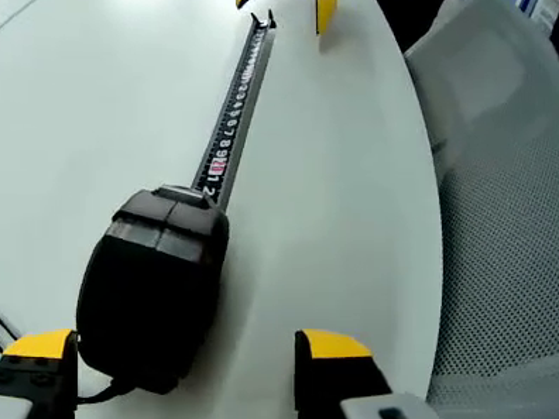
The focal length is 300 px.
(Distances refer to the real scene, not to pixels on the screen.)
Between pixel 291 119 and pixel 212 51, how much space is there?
4.32 inches

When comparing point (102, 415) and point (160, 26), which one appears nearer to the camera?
point (102, 415)

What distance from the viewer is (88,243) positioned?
0.497ft

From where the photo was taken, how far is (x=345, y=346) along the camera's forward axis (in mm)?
101

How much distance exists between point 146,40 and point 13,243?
0.235 metres

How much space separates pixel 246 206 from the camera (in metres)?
0.191

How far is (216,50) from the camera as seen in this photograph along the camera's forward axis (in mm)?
259

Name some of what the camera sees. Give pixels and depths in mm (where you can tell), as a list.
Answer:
- grey mesh chair (523, 208)
- black tape measure case (154, 284)
- white power strip (6, 21): 224 mm

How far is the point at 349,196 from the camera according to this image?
217mm

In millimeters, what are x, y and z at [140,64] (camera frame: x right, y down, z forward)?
(-122, -136, 227)

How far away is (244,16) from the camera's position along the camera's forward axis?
0.999 feet

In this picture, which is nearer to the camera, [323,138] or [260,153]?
[260,153]

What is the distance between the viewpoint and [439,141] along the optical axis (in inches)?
12.61

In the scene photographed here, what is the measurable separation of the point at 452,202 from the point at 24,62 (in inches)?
19.01

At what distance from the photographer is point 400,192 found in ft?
0.769

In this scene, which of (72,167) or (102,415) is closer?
(102,415)

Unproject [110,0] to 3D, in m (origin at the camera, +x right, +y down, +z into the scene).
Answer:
(-0.207, -0.286, 0.276)

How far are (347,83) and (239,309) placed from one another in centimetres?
24.0
